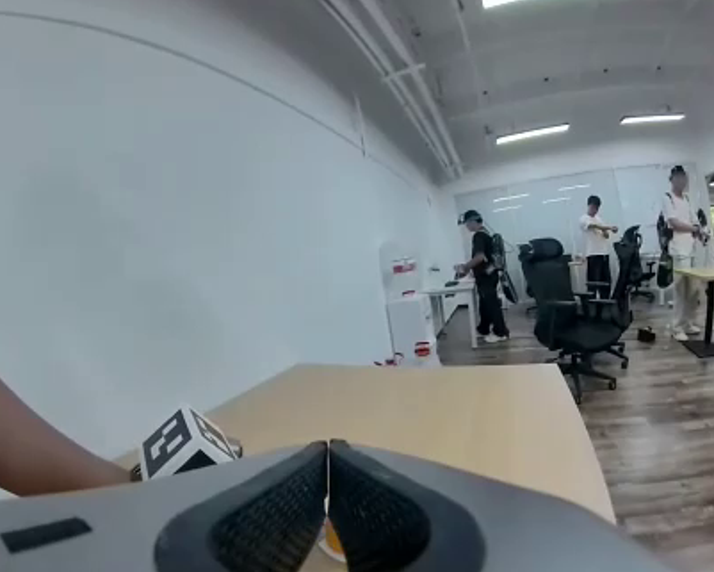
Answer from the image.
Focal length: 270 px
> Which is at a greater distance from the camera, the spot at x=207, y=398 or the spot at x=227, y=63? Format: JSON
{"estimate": "spot at x=227, y=63"}
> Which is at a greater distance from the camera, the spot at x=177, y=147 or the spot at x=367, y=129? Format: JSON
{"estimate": "spot at x=367, y=129"}
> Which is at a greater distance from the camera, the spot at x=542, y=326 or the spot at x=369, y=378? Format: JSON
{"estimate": "spot at x=542, y=326"}
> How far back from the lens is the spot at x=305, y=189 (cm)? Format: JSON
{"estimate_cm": 134.0}
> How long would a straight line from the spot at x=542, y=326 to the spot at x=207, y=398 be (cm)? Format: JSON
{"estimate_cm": 203.8}
